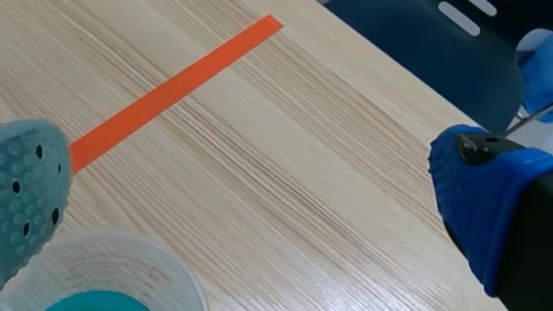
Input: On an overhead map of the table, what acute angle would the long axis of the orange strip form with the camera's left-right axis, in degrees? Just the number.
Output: 53
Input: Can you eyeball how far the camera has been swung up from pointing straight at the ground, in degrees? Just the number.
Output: 38
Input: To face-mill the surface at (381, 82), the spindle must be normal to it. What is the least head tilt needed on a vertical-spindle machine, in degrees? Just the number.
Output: 0
